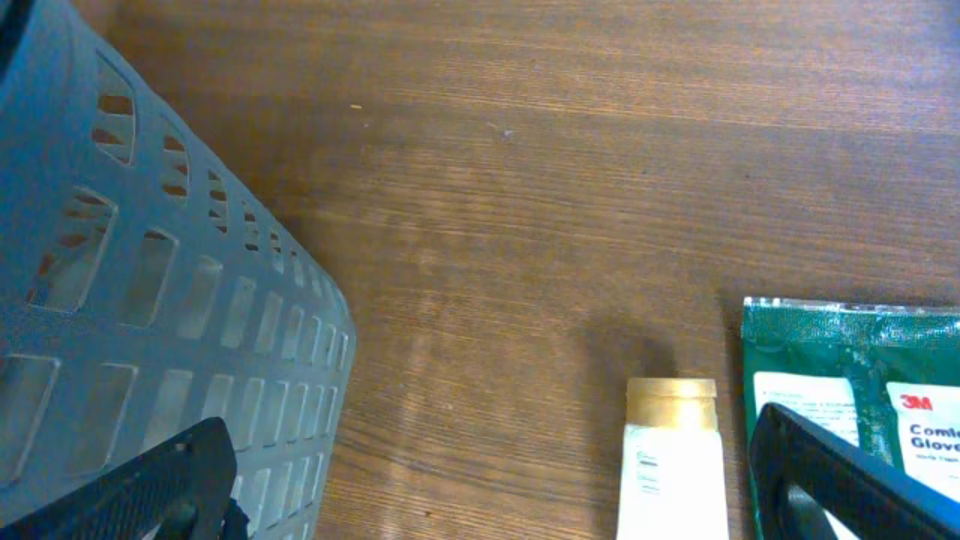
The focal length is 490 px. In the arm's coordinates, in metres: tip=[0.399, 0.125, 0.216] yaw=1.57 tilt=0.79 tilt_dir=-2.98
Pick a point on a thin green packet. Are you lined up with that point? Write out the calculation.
Thin green packet: pixel (848, 362)
Where the gripper would land if lowered straight down: (535, 435)
Error right in the image ≈ 0.183 m
Error up in the image ≈ 0.041 m
Image right, in the arm's axes = (cos(yaw), sin(yaw)) = (cos(1.57), sin(1.57)) = (0.001, 1.000)
Image up, in the arm's axes = (-sin(yaw), cos(yaw)) = (-1.000, 0.001)
Move = error right * image right + error up * image up = 0.183 * (0.001, 1.000) + 0.041 * (-1.000, 0.001) = (-0.041, 0.183) m
New position = tip + move = (0.399, 0.125) + (-0.041, 0.183) = (0.358, 0.308) m
Distance to move = sqrt((-0.041)^2 + 0.183^2) = 0.188 m
Lined up (within 0.02 m)? 0.188 >= 0.02, so no
